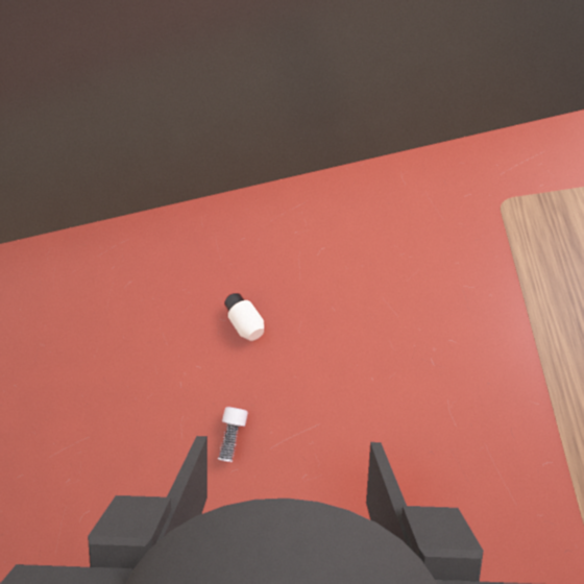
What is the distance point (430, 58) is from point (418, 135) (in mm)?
104

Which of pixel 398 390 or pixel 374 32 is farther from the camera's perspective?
pixel 374 32

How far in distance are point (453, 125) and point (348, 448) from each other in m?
0.442

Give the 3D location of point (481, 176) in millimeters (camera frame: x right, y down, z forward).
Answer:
(144, -88, 274)

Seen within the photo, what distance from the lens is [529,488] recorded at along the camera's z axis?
0.191 m

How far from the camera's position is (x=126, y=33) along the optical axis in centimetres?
36.5

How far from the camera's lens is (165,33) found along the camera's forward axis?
366mm

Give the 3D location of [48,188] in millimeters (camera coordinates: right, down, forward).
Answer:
(-380, -162, 562)

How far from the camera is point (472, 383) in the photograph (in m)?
0.219

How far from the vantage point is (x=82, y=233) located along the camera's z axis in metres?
0.381

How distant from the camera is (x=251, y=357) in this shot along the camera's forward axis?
0.268 m

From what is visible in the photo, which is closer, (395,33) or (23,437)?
(23,437)

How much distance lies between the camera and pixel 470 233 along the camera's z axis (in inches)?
10.18

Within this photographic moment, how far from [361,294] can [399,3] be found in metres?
0.296

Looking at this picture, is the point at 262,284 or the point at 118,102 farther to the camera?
the point at 118,102

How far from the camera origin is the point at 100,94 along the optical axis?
1.388ft

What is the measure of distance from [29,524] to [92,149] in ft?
1.448
